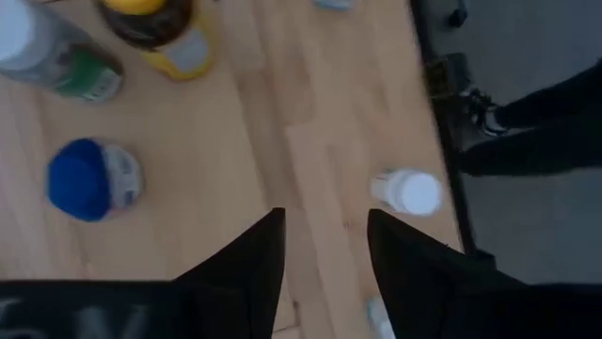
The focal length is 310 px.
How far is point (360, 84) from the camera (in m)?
0.39
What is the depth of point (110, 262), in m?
0.32
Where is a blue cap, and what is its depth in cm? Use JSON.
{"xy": [78, 175], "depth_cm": 23.0}
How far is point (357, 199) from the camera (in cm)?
39.6
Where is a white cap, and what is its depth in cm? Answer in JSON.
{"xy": [412, 192], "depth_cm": 30.8}
